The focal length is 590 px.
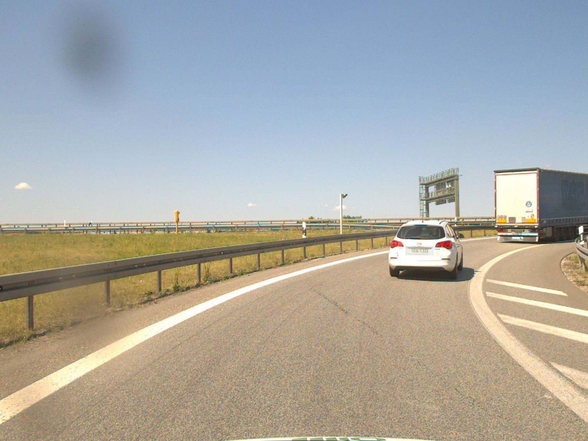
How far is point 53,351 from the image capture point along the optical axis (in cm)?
668

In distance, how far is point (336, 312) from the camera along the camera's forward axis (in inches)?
375

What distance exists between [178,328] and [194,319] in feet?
2.23

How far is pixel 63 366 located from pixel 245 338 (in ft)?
7.36

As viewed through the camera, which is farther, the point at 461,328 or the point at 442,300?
the point at 442,300

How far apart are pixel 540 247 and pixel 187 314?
24141 mm

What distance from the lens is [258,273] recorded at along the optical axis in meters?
15.8

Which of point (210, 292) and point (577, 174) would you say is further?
point (577, 174)

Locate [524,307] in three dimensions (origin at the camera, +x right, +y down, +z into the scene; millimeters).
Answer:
(4101, 1474, 10498)

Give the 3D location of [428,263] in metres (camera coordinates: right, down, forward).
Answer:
(3.29, 1.01, 14.46)

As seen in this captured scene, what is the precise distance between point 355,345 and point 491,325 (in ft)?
8.95

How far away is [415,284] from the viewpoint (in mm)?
14171

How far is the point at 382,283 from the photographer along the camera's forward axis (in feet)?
45.7

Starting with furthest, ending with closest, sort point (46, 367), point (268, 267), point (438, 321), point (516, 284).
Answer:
point (268, 267) → point (516, 284) → point (438, 321) → point (46, 367)

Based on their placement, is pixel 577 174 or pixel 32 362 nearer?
pixel 32 362

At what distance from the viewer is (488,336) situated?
26.5 ft

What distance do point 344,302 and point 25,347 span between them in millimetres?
5868

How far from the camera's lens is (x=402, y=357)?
6.66 m

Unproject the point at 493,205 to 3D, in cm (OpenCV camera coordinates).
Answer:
(1151, -80, 3399)

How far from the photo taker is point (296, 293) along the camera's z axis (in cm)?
1189

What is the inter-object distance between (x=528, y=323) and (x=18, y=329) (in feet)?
23.9

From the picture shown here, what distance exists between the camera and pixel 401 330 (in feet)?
27.4

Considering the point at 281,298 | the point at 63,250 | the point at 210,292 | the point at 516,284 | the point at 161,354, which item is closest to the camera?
the point at 161,354
